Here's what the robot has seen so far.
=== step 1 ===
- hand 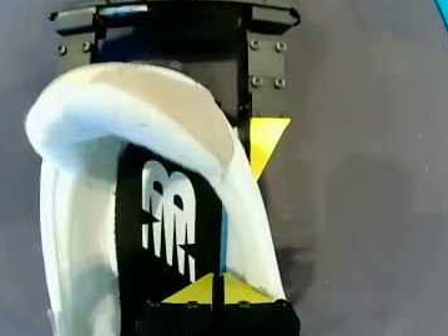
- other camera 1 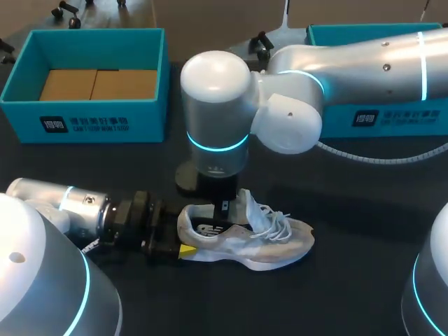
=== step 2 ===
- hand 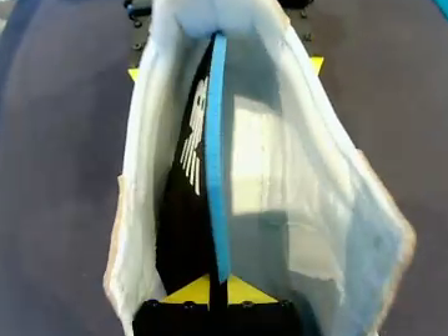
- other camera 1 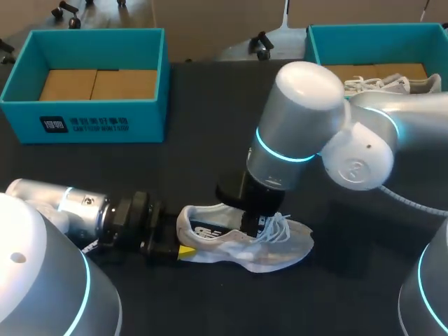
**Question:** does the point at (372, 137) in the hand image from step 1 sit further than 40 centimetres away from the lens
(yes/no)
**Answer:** no

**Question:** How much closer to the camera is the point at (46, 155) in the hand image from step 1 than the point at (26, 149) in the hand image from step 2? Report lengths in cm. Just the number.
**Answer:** 15.1

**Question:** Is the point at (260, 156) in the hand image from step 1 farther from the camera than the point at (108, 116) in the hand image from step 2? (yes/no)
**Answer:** no

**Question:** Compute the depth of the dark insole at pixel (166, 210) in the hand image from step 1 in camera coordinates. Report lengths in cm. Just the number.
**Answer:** 12.3

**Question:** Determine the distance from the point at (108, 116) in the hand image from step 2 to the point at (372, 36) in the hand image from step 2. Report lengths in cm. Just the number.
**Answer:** 25.2

